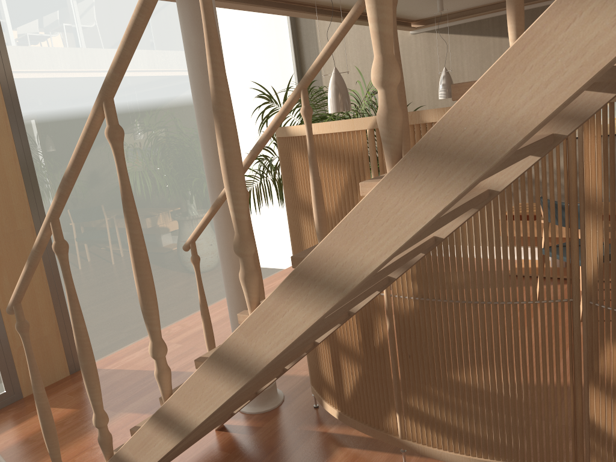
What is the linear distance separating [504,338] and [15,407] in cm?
327

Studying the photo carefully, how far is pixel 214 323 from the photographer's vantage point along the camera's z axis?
4.74 metres

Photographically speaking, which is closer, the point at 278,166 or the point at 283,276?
the point at 278,166

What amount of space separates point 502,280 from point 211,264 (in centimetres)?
361

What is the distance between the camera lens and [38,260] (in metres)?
1.91

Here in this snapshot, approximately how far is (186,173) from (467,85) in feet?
14.1

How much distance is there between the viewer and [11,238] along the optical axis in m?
3.70

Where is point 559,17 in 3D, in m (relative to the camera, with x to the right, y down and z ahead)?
(0.36, -0.31, 0.77)

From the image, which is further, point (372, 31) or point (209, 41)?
point (209, 41)

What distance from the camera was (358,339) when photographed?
100 inches

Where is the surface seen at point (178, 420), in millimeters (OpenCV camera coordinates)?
(-385, 564, 1584)

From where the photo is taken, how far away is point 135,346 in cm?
447

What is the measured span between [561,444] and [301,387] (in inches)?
64.8

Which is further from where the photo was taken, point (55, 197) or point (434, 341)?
point (434, 341)

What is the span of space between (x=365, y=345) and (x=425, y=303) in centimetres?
43

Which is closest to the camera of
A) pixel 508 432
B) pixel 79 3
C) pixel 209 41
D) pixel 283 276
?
pixel 209 41

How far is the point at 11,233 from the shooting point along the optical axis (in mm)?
3696

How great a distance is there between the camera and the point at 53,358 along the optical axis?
13.0 feet

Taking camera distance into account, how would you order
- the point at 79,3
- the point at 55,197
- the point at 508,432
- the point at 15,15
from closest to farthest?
1. the point at 55,197
2. the point at 508,432
3. the point at 15,15
4. the point at 79,3

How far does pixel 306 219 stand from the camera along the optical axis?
2669mm

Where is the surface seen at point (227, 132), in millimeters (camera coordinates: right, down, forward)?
(-183, -224, 1215)

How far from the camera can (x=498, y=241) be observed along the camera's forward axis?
6.75 feet

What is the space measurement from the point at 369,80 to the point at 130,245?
486 centimetres
